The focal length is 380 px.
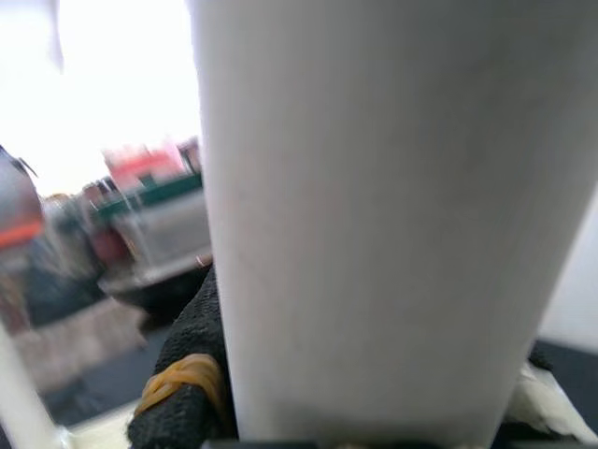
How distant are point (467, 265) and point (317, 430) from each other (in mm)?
40

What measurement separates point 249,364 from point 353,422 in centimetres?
2.1

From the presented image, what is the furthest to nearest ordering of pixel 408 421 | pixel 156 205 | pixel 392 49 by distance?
pixel 156 205, pixel 408 421, pixel 392 49

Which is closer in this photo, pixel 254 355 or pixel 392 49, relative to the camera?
pixel 392 49

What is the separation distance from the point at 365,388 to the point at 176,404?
0.109ft

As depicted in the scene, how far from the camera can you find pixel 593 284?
360mm

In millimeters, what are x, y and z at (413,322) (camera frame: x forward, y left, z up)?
(56, -17, -15)

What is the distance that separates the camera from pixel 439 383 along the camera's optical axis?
0.061 meters

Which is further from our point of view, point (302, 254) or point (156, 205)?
point (156, 205)

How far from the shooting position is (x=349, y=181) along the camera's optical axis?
1.92 inches

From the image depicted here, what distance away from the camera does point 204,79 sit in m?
0.053

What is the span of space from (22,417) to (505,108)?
0.468m

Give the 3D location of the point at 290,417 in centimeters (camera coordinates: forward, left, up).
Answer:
(6.8, 0.2, -3.5)

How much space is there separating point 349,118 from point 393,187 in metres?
0.010

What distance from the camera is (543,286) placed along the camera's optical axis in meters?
0.057

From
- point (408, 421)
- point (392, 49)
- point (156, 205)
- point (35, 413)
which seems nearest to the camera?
point (392, 49)

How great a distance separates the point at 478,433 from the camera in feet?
0.225

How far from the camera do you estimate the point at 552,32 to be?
0.141 feet

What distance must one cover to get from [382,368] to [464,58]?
4.5 cm

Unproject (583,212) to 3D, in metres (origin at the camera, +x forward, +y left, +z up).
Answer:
(0.054, -0.041, 0.001)

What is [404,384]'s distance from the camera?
0.200 ft

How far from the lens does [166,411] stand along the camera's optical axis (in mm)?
65

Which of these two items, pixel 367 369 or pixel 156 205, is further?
pixel 156 205
